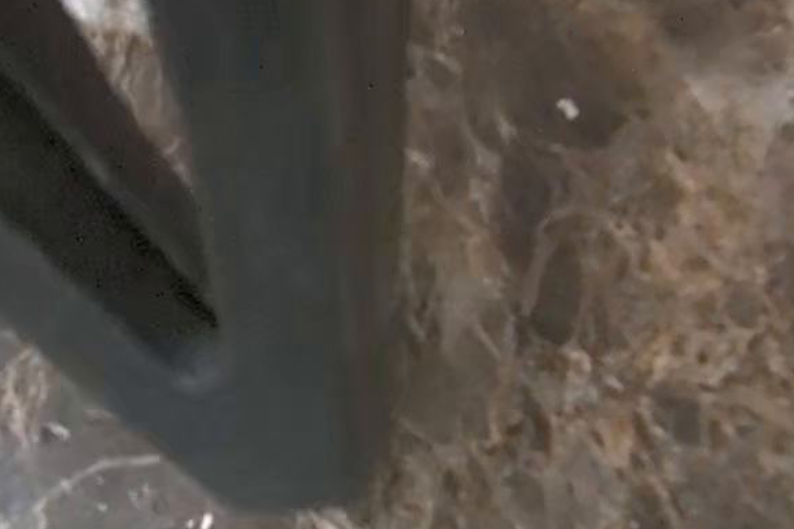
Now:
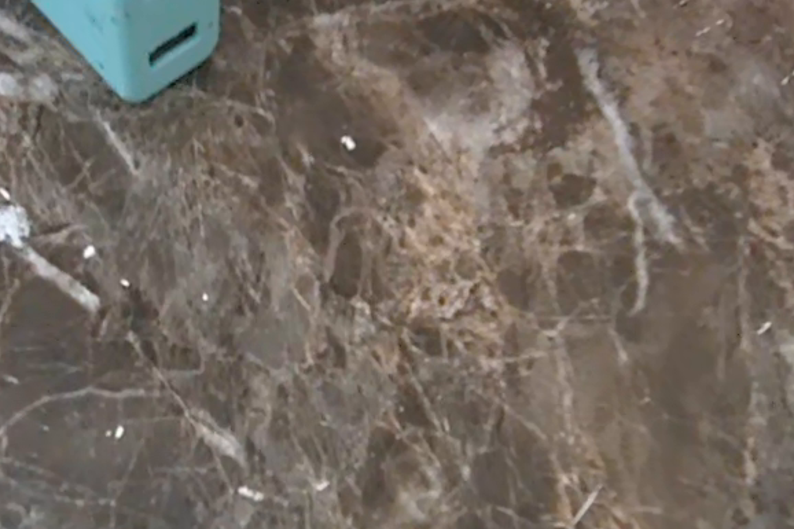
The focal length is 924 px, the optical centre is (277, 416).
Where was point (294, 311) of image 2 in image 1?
[475, 358]
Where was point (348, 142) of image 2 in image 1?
[568, 107]
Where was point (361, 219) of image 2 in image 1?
[583, 224]
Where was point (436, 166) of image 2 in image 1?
[700, 150]
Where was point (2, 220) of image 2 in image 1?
hidden
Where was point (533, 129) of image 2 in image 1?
out of view
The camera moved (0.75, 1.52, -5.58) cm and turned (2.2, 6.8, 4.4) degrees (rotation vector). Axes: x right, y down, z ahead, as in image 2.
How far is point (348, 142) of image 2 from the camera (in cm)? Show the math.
Same point in image 1: (568, 107)
Lens distortion: small, but non-square pixels can throw off triangulation
Estimated depth ≈ 19.2 cm
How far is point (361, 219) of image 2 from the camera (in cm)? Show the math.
Same point in image 1: (583, 224)
Lens distortion: small, but non-square pixels can throw off triangulation
Estimated depth ≈ 18.6 cm
